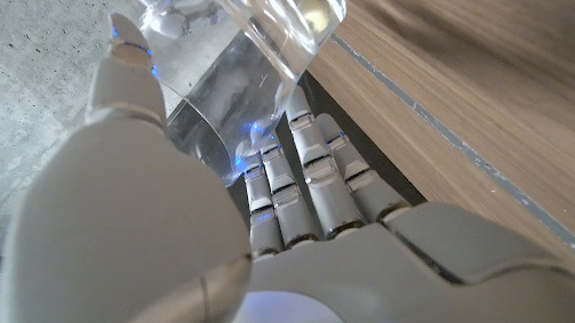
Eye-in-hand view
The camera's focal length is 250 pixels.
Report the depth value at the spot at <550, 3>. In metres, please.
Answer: 0.114
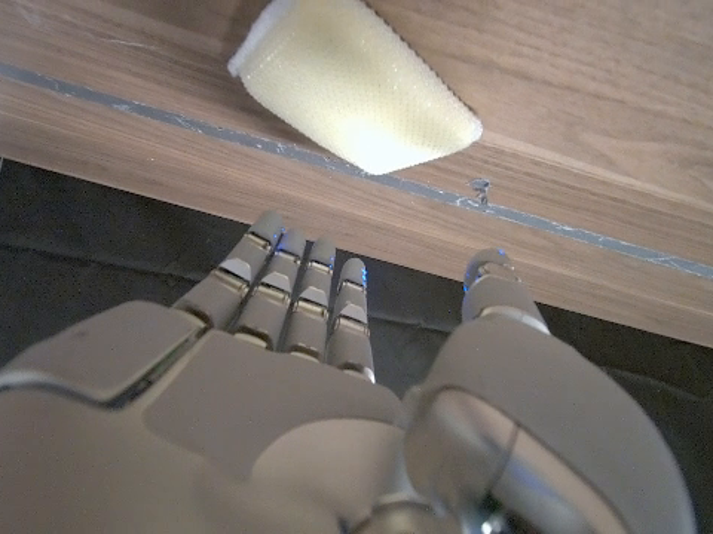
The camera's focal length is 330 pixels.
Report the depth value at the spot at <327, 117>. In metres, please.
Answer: 0.164
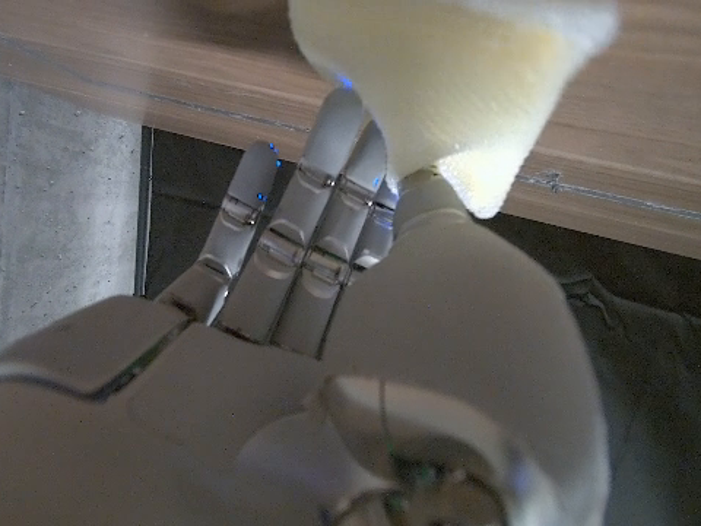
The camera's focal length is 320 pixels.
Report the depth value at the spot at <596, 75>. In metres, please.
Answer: 0.116
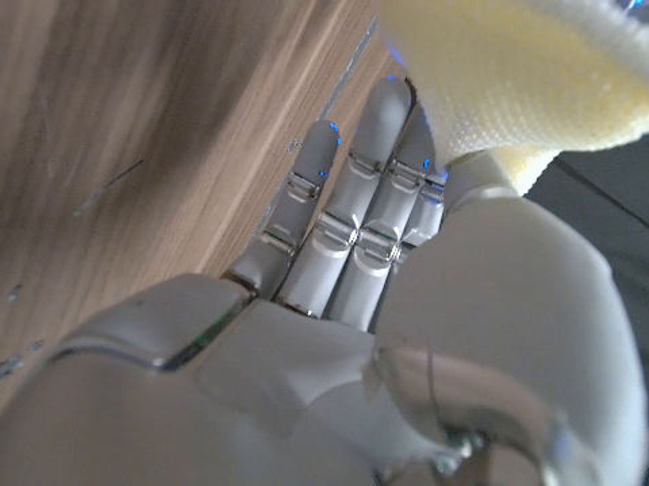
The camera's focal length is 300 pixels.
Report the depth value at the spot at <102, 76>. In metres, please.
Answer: 0.127
